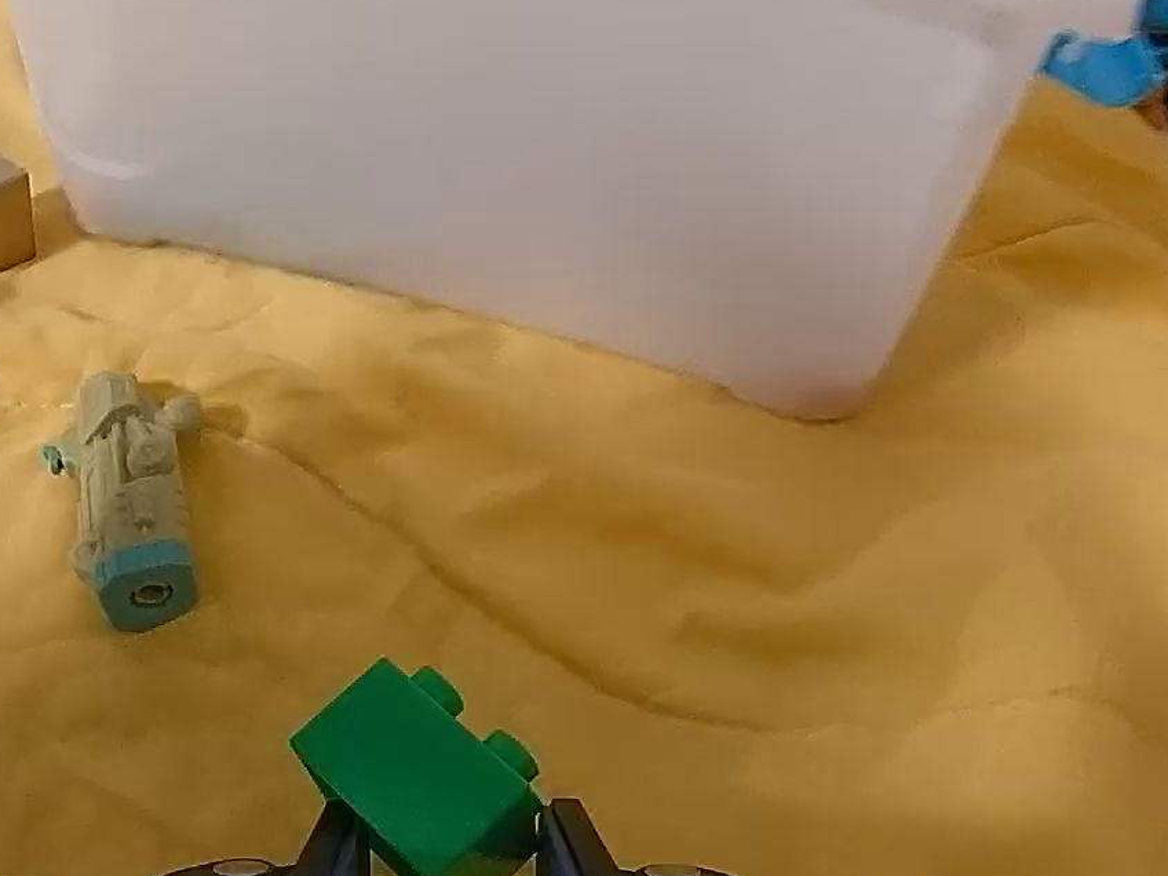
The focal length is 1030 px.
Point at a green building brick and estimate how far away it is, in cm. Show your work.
Location: (418, 785)
Opposite edges: (340, 692), (519, 870)
Span in the image = sqrt((519 - 340)**2 + (870 - 692)**2) = 252 px
True span ~ 3.3 cm
Depth = focal length * true span / span in the image = 1030 * 3.3 / 252 = 13.5 cm
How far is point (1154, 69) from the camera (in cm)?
17.4
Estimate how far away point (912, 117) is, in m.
0.168
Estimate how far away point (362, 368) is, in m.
0.242
